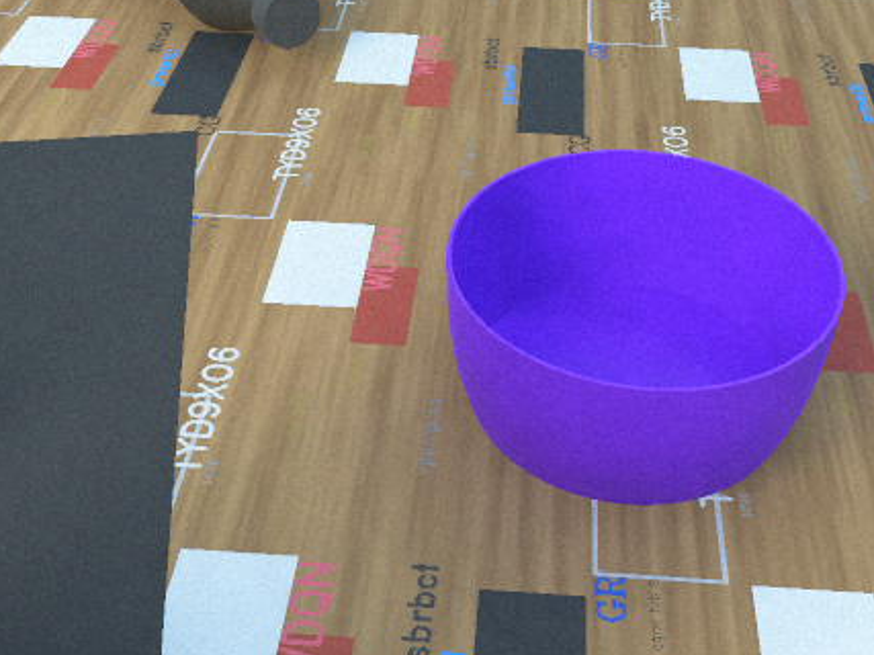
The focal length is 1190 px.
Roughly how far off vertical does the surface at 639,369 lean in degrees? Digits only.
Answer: 90
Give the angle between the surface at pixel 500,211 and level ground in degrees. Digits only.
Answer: 88
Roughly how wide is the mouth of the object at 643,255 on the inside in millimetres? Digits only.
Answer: 123
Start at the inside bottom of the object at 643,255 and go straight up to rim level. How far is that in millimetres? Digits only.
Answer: 54
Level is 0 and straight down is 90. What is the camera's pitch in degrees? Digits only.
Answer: 41
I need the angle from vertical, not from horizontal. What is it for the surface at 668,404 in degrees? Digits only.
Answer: 0
